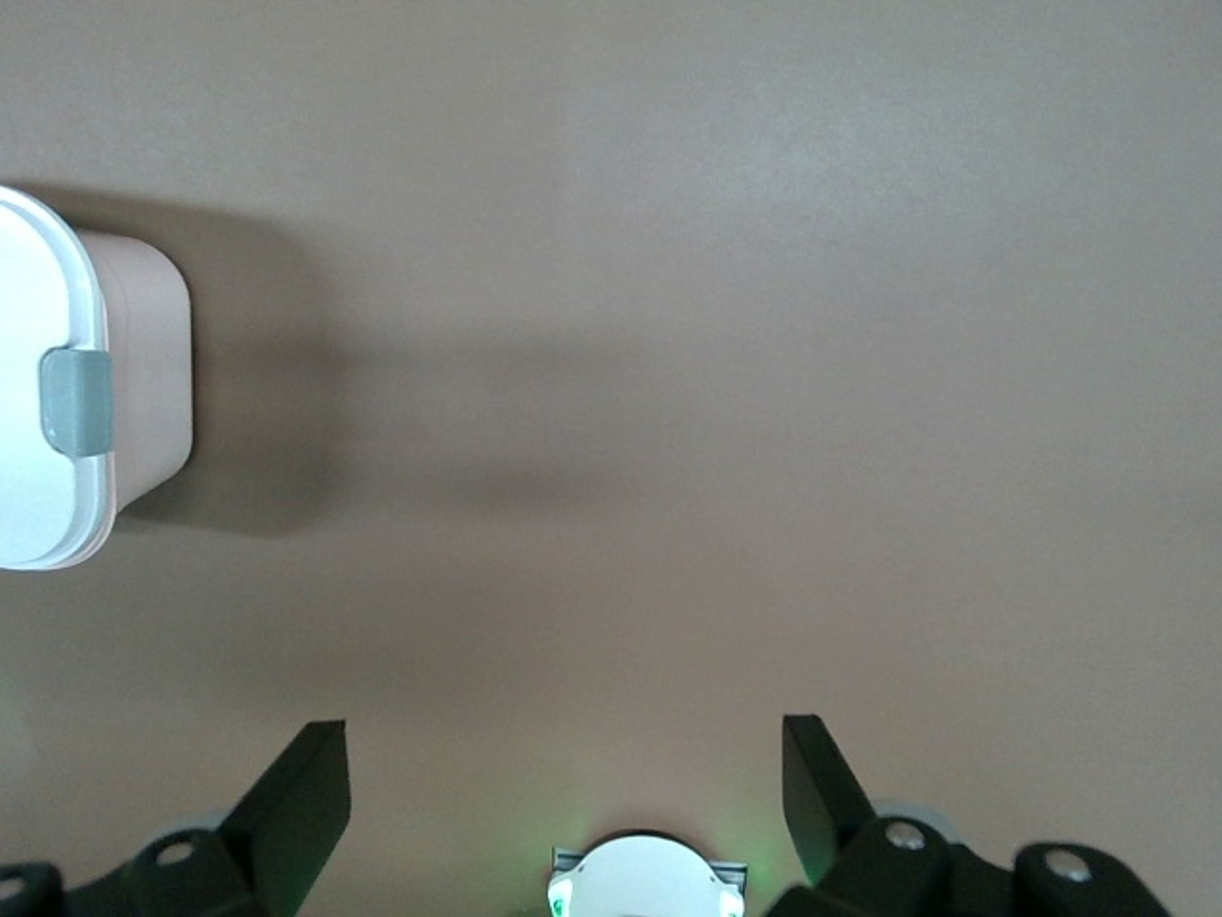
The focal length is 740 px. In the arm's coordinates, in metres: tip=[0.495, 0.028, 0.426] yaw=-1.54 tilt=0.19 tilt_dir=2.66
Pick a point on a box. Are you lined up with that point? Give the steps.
Box: at (86, 409)
Where the gripper would land: (646, 387)
Gap right in the picture ~ -0.330 m
Gap up in the picture ~ 0.014 m, ignoring height (the point only appears below the landing spot because of the viewpoint)
Picture right, in the arm's axes = (cos(yaw), sin(yaw)) = (cos(-1.54), sin(-1.54)) = (0.031, -1.000)
Picture up, in the arm's axes = (-sin(yaw), cos(yaw)) = (1.000, 0.031)
Move = gap right * picture right + gap up * picture up = -0.330 * (0.031, -1.000) + 0.014 * (1.000, 0.031) = (0.004, 0.330) m
Goal = tip + move = (0.495, 0.028) + (0.004, 0.330) = (0.499, 0.358) m
Length of the move = sqrt(0.004**2 + 0.330**2) = 0.330 m
Lined up (within 0.02 m)? 0.330 >= 0.02, so no
